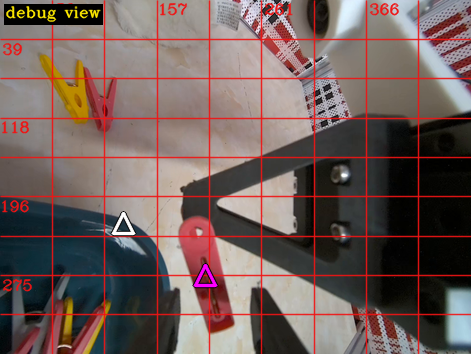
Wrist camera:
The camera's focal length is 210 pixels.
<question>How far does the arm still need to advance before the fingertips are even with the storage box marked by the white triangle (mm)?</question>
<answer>41</answer>
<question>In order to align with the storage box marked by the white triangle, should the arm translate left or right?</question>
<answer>left</answer>
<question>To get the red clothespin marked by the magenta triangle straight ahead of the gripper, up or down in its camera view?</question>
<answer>up</answer>
